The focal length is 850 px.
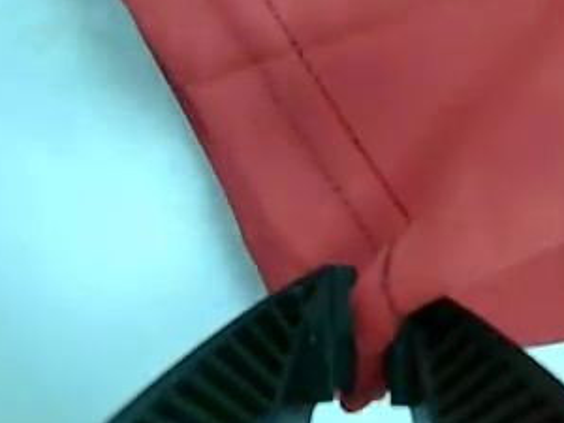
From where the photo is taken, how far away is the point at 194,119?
0.559 feet

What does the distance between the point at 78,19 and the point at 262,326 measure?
0.267 ft

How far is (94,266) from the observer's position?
19.8cm

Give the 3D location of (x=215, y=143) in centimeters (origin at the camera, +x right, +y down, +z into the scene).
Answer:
(-1.3, -1.3, 16.8)

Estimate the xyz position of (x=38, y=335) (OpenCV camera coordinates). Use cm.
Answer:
(-5.6, 2.9, 21.0)

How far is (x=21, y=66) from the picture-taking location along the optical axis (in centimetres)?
17.6

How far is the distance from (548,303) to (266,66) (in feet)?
0.26

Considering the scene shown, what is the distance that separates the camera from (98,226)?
0.19m

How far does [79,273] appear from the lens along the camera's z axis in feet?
0.66

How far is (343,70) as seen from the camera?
0.16 m

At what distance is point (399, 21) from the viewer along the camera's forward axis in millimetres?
155

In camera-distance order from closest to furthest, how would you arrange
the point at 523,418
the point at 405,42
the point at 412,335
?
the point at 523,418 < the point at 412,335 < the point at 405,42

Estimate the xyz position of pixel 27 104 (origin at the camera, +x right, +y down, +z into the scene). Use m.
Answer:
(-0.050, -0.022, 0.180)

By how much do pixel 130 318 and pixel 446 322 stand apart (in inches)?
4.12

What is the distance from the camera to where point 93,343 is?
0.688ft

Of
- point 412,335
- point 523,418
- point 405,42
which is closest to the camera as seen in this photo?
point 523,418

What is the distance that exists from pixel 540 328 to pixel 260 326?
87 mm

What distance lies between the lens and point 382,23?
0.509 ft

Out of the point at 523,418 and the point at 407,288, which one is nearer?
the point at 523,418

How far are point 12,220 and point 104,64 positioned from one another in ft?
0.14

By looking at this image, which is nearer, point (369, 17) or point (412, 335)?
point (412, 335)
